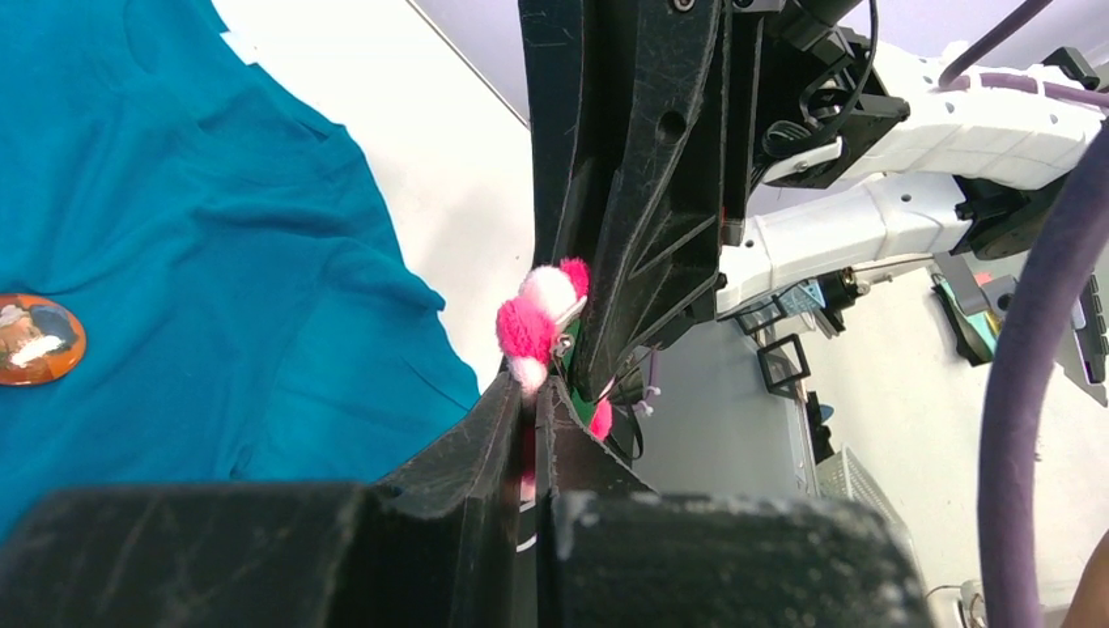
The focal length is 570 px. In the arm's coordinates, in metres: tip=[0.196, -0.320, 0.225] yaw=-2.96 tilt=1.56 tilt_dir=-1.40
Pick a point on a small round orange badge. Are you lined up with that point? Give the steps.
Small round orange badge: at (39, 327)
Going straight down, the gripper lands at: (223, 546)
Error right in the picture ≈ -0.105 m
Error up in the picture ≈ 0.068 m
Picture right, in the arm's axes = (cos(yaw), sin(yaw)) = (cos(-2.96), sin(-2.96)) = (-0.984, -0.181)
Picture up, in the arm's axes = (-sin(yaw), cos(yaw)) = (0.181, -0.984)
Move = error right × picture right + error up × picture up = -0.105 × (-0.984, -0.181) + 0.068 × (0.181, -0.984) = (0.116, -0.048) m
New position = tip + move = (0.196, -0.320) + (0.116, -0.048) = (0.312, -0.368) m
Length of the move = √(0.116² + (-0.048)²) = 0.126 m
Lined up (within 0.02 m)? 0.126 ≥ 0.02, so no
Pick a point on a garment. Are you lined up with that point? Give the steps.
Garment: at (198, 229)
Going straight down, the gripper lands at: (223, 546)
Error right in the picture ≈ -0.073 m
Error up in the picture ≈ 0.152 m
Picture right, in the arm's axes = (cos(yaw), sin(yaw)) = (cos(-2.96), sin(-2.96)) = (-0.984, -0.181)
Picture up, in the arm's axes = (-sin(yaw), cos(yaw)) = (0.181, -0.984)
Move = error right × picture right + error up × picture up = -0.073 × (-0.984, -0.181) + 0.152 × (0.181, -0.984) = (0.099, -0.136) m
New position = tip + move = (0.196, -0.320) + (0.099, -0.136) = (0.295, -0.456) m
Length of the move = √(0.099² + (-0.136)²) = 0.168 m
Lined up (within 0.02 m)? 0.168 ≥ 0.02, so no
